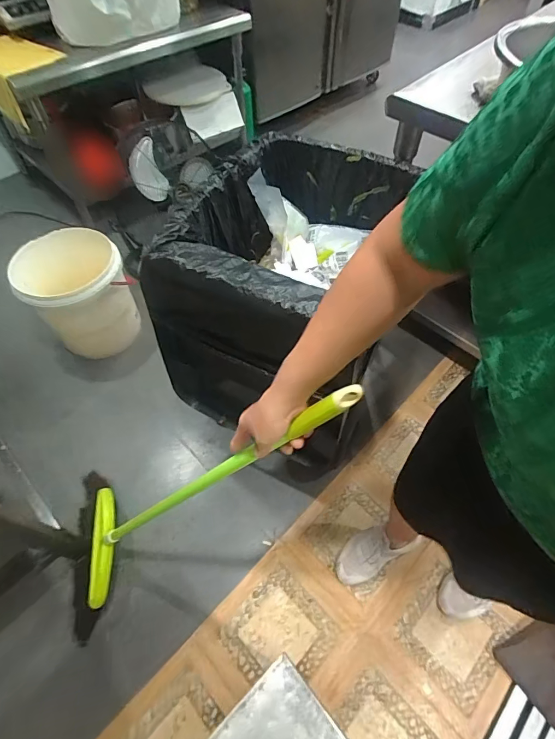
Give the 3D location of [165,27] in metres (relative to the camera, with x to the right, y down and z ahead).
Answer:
(-0.401, -1.231, 1.378)

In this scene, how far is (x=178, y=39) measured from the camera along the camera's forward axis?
1.394 meters

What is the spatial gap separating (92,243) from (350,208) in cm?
80.9

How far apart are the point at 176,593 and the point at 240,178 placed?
1013mm

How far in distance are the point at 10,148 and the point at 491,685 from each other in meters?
2.572

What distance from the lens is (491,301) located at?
0.240 metres

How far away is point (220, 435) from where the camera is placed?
1272mm

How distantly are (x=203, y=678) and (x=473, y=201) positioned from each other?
112.5 cm

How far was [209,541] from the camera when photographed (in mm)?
1117

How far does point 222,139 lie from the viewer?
172.1 centimetres

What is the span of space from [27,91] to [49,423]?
1.062m

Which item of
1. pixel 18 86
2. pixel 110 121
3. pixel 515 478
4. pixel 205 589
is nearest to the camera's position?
pixel 515 478

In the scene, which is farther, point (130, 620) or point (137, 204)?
point (137, 204)

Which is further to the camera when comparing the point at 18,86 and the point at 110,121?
the point at 110,121

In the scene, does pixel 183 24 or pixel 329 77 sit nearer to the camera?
pixel 183 24

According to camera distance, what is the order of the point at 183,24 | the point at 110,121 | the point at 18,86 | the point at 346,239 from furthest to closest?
the point at 110,121 > the point at 183,24 > the point at 18,86 > the point at 346,239

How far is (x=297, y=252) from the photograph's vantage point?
0.954 metres

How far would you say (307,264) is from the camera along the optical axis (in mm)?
965

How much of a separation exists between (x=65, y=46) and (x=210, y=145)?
1.901 ft

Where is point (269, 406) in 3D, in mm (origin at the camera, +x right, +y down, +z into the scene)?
(-9, 42, 474)

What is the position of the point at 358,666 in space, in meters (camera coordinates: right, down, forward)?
(0.187, 0.684, 0.964)

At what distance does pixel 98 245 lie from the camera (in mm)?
1236

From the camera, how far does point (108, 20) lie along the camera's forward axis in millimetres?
1278
